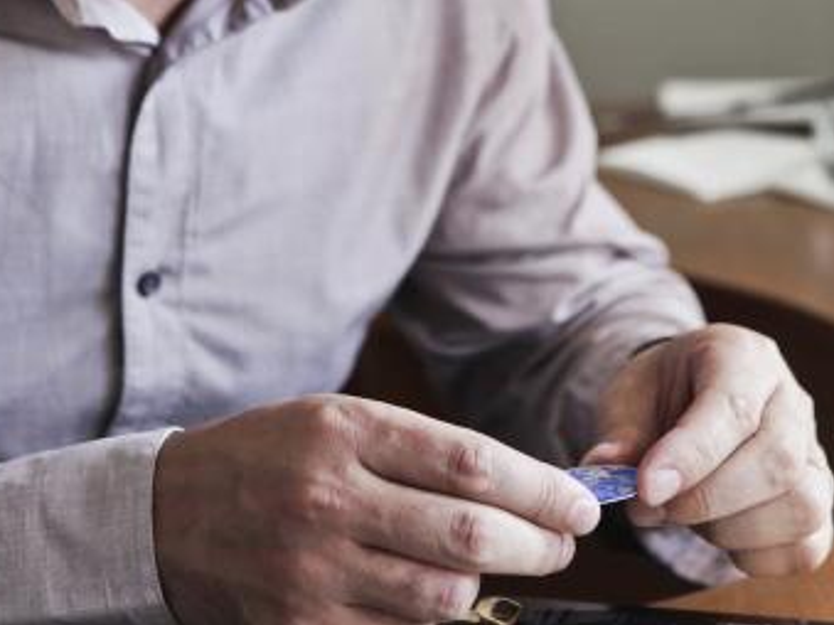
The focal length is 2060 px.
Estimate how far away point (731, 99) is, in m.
2.023
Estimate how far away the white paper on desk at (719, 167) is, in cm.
186.2
